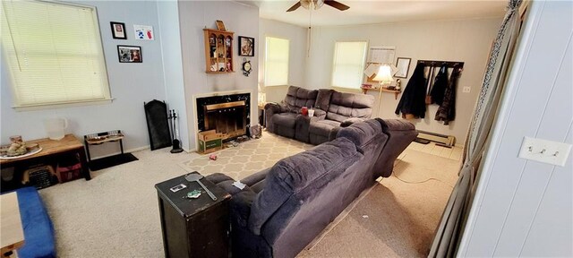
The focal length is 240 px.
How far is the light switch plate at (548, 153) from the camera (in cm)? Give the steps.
Edges: (520, 146), (568, 156)
Real size ≈ 24.2 cm
Size in the image = √((568 - 520)² + (156 - 146)²) = 49 px
Distance from the camera = focal length · real size / size in the image = 240 · 24.2 / 49 = 118.5 cm
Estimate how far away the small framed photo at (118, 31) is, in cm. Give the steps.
Edges: (118, 22), (118, 39)
Real size ≈ 23.9 cm
Size in the image = 39 - 22 = 17 px
Distance from the camera = focal length · real size / size in the image = 240 · 23.9 / 17 = 337.4 cm
